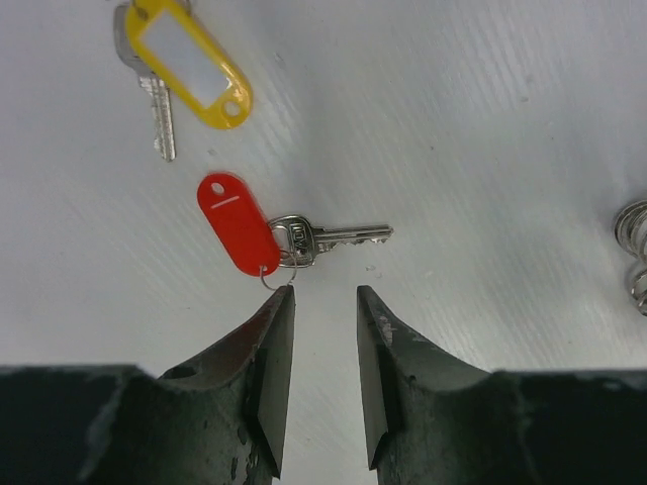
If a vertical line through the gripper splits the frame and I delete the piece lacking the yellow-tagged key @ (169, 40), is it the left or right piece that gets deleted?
right
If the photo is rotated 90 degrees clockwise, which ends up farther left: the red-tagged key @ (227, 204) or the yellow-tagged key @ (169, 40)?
the red-tagged key
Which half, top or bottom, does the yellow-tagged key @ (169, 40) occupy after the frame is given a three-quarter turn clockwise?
bottom
